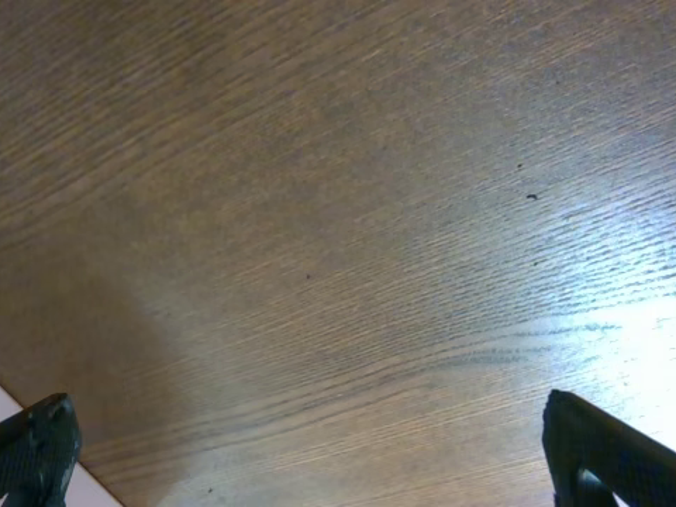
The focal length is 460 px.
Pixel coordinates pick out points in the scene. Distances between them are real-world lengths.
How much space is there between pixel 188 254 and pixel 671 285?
23.2cm

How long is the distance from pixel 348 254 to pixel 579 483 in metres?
0.15

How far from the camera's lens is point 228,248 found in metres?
0.23

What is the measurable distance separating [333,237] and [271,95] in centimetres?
7.1

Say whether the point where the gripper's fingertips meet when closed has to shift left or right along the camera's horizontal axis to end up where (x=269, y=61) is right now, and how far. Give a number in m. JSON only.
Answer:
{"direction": "left", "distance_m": 0.020}

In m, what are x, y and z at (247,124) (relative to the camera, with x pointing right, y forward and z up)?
(-0.041, 0.200, 0.057)

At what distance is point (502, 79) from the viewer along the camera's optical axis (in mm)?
191

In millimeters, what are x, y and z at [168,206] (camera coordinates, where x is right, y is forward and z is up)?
(-83, 217, 23)

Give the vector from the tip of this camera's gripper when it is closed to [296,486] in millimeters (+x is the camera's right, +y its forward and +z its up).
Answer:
(-19, 198, -116)

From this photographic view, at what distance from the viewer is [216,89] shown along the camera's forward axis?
0.19 m

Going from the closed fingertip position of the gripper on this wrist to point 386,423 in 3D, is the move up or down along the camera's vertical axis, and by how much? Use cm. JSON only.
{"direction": "down", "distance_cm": 6.4}

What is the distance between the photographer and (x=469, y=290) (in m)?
0.23

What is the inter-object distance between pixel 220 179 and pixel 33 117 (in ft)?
0.30

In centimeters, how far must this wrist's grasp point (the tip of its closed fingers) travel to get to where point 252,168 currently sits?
13.9

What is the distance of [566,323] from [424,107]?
129 mm

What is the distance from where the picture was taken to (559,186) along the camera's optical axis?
20.8 cm

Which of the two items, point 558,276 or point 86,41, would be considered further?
point 558,276

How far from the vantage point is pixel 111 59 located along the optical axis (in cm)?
19.0

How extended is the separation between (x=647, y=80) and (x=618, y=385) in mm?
151

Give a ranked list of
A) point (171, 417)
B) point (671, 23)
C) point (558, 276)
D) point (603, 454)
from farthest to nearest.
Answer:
point (171, 417), point (558, 276), point (671, 23), point (603, 454)

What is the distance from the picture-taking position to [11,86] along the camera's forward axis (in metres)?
0.20

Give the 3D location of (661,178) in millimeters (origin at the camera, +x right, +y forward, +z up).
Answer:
(137, 206, 32)

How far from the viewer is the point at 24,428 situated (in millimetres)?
73

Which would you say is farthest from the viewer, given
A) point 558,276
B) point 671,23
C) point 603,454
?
point 558,276

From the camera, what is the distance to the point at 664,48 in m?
0.18

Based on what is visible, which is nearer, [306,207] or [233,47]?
[233,47]

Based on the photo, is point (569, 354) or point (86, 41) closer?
point (86, 41)
